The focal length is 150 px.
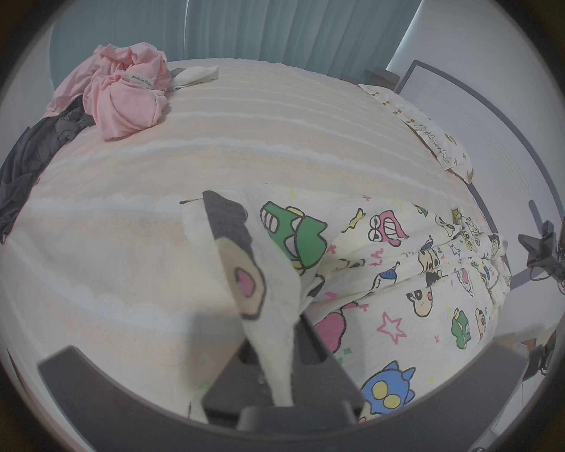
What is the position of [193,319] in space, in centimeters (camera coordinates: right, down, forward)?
(-4.8, 5.1, 6.8)

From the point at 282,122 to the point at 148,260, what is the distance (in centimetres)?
21.4

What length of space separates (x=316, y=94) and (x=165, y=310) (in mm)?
504

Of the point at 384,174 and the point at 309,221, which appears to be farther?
the point at 384,174

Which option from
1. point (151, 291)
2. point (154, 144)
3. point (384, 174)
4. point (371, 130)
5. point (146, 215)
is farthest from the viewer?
point (371, 130)

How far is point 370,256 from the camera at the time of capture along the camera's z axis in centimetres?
9.5

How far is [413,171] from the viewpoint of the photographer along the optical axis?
8.86 inches

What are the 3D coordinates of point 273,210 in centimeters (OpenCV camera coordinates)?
(-0.5, -0.9, 9.4)

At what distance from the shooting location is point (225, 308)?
7.5cm

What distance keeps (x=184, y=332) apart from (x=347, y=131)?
317mm

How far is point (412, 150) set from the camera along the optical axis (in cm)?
30.0

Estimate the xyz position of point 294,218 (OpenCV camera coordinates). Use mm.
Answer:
(8, -5, 95)

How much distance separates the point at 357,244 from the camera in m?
0.102

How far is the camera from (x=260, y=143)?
150mm

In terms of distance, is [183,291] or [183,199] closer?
[183,291]

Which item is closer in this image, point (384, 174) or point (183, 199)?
point (183, 199)

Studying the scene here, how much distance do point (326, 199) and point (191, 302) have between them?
0.357 feet

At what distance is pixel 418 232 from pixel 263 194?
16.3 centimetres

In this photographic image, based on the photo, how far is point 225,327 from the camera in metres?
0.070

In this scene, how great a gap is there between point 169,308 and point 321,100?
45.1 cm

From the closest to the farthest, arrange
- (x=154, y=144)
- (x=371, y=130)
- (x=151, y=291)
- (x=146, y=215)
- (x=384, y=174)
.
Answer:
(x=151, y=291), (x=146, y=215), (x=154, y=144), (x=384, y=174), (x=371, y=130)

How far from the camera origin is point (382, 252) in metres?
0.098

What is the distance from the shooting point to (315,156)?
0.159m
